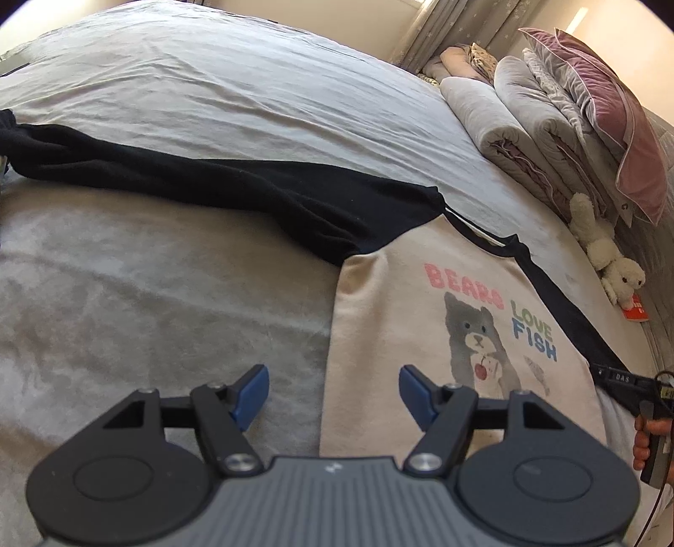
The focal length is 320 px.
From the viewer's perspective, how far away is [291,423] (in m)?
0.16

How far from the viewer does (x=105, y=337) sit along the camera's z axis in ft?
0.46

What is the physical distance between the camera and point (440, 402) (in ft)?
0.33

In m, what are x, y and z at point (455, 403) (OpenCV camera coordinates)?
(0.037, 0.032, 0.086)

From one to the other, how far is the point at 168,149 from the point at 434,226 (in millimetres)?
291

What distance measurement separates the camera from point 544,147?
598mm

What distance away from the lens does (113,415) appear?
7.0 cm

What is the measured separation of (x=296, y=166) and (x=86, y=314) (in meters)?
0.23

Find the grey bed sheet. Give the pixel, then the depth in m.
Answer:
(211, 84), 0.350 m

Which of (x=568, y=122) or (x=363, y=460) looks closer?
(x=363, y=460)

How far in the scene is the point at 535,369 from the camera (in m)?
0.27

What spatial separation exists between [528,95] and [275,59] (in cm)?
71.5

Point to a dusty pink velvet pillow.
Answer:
(611, 105)

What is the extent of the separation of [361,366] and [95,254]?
0.19 m

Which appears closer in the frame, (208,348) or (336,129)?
(208,348)

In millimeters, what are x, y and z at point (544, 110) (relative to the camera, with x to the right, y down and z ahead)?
(547, -481, 567)

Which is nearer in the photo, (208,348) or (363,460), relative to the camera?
(363,460)

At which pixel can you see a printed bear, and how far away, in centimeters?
(466, 351), 24.1 centimeters

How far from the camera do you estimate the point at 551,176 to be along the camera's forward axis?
2.152 ft

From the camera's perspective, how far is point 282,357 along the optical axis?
0.592 ft
